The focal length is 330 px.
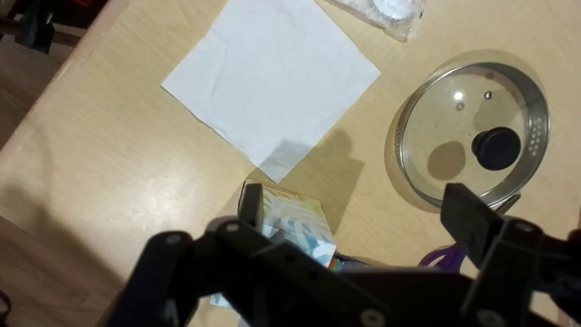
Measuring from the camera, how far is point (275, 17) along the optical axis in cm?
41.5

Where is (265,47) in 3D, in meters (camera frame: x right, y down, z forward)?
(-0.035, -0.149, 0.423)

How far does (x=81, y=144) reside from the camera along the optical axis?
43.9 centimetres

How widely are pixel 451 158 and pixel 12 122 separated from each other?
1396 mm

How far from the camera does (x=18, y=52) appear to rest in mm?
1111

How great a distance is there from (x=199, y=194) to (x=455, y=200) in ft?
1.258

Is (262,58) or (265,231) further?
(262,58)

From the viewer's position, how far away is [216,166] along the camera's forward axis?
0.461m

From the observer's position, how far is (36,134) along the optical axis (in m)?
0.432

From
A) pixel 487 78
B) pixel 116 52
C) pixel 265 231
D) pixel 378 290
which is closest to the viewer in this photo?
pixel 378 290

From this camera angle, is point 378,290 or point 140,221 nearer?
point 378,290

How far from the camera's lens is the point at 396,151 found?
0.470 metres

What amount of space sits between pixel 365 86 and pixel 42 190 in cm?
45.9

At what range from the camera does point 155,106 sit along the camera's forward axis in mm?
433

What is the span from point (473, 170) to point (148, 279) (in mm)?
504

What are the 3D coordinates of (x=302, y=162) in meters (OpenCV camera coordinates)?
(0.014, -0.003, 0.469)

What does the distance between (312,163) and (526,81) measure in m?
0.304

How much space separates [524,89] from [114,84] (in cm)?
54.3

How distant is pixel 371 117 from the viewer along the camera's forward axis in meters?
0.459

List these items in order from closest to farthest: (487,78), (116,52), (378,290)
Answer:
(378,290)
(116,52)
(487,78)

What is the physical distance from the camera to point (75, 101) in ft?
1.391

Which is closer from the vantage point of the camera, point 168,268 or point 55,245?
point 168,268

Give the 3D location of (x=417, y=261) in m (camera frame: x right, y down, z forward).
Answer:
(0.197, 0.155, 0.528)
